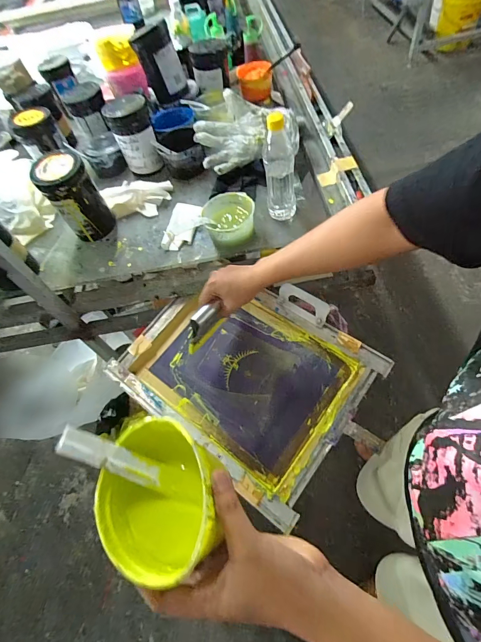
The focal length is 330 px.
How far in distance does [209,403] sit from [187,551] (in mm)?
429

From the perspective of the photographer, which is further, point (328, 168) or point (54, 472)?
point (54, 472)

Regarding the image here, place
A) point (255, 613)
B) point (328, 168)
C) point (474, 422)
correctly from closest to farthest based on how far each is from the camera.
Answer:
1. point (255, 613)
2. point (474, 422)
3. point (328, 168)

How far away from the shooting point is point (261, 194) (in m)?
0.837

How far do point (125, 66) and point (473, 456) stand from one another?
1.267 m

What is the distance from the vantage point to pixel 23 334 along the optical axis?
0.883 metres

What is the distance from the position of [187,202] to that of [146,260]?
0.682 feet

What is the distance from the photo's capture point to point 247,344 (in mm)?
757

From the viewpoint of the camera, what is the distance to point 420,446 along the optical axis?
40.7 cm

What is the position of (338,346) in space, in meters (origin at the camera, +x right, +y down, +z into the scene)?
(0.207, 0.055, 0.697)

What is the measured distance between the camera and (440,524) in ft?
1.032

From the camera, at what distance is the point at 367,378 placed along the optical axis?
654 mm

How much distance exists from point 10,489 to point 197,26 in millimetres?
1971

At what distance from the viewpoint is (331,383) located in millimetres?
686

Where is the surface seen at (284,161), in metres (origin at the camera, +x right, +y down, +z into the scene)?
(0.095, -0.346, 0.715)

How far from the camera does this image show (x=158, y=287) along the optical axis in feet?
2.616

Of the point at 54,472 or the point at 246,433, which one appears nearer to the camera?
the point at 246,433

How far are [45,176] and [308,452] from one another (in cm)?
77.7

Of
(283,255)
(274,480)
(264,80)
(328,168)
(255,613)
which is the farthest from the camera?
(264,80)

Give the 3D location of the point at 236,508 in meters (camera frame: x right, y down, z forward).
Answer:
(-0.003, 0.152, 0.267)

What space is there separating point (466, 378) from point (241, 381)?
451 millimetres

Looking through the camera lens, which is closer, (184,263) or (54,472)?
(184,263)

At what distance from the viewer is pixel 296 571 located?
24.8 cm
